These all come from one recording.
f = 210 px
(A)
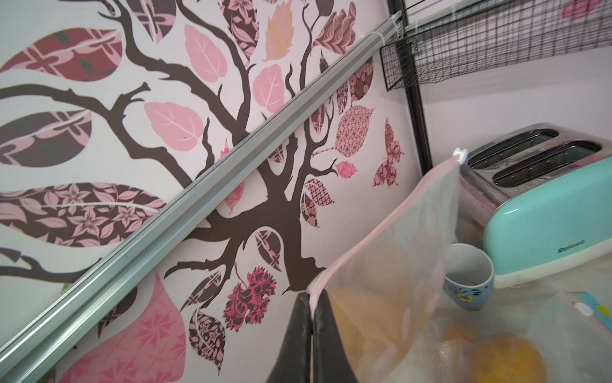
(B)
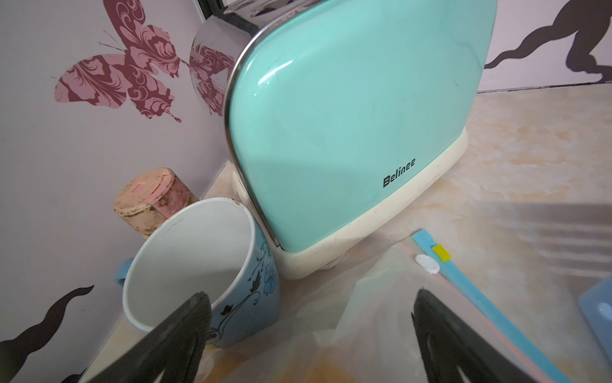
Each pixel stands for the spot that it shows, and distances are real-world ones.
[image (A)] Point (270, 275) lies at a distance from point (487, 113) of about 64.3cm.
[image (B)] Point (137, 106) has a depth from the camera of 27.9cm.
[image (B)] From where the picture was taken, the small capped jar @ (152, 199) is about 15.5cm away.
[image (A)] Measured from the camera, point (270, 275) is 34.0cm away.
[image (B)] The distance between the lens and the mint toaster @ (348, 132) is 14.1cm.
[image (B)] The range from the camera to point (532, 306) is 16.1cm.
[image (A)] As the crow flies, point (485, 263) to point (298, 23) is 48.2cm.
